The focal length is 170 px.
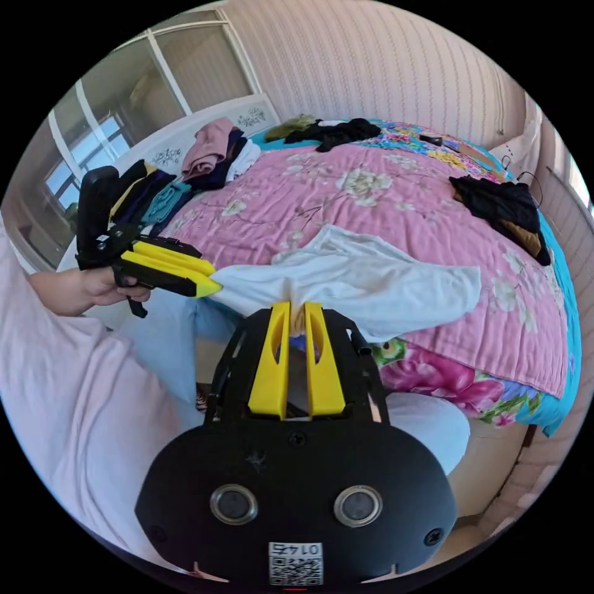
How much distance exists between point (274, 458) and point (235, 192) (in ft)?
2.063

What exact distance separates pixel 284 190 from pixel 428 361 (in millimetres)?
512

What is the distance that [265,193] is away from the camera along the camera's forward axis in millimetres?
432

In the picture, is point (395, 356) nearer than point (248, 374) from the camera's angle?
No

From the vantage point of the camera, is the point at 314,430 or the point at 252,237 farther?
the point at 252,237

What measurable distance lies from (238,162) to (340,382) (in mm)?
811

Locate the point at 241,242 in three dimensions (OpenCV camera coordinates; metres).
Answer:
(-0.122, -0.131, 0.346)

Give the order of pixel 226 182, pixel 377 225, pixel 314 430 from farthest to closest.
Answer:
pixel 226 182, pixel 377 225, pixel 314 430

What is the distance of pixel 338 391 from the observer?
0.206 ft

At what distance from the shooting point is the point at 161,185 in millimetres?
449

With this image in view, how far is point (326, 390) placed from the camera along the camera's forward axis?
6.4cm

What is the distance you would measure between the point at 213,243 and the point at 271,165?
437 millimetres

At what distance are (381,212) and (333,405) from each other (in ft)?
1.179

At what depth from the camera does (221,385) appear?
65mm

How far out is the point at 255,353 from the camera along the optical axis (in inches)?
3.11

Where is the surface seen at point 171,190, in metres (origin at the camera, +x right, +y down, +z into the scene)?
(-0.496, -0.445, 0.481)

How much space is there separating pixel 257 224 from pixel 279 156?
19.31 inches

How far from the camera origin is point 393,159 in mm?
400

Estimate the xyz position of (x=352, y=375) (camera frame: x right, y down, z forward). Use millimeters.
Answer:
(24, 30, 69)

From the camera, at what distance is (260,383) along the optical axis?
6.6 cm

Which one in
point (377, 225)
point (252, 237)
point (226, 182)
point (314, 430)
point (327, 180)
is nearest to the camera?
point (314, 430)

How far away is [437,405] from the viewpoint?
6.35 inches

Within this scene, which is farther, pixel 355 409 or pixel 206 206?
pixel 206 206
